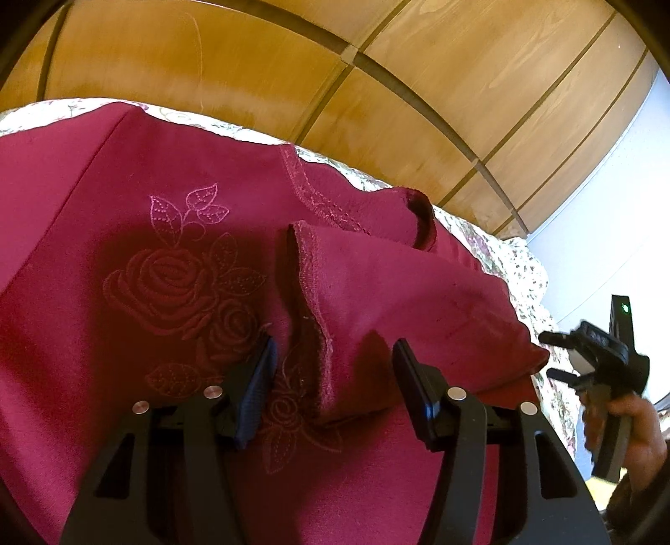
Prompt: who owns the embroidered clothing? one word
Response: Unknown

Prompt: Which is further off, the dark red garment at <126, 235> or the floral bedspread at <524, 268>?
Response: floral bedspread

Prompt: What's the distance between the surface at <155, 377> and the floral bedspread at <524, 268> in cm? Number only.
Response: 102.7

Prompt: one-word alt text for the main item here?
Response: Garment

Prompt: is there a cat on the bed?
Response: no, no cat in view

